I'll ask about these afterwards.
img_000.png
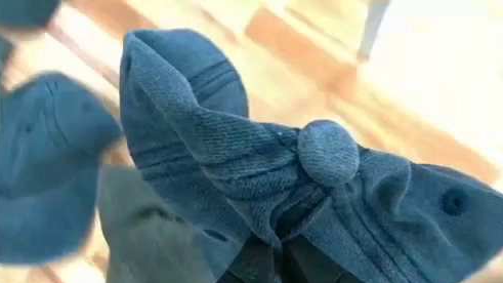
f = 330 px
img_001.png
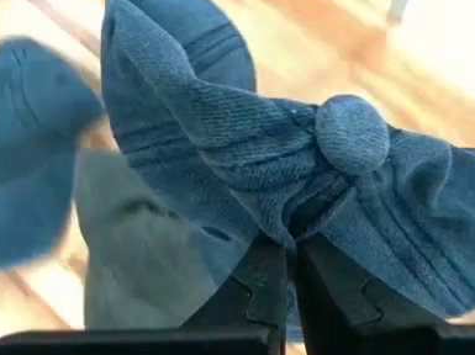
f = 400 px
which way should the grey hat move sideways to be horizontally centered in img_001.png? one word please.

Right

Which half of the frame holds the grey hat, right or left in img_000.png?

Left

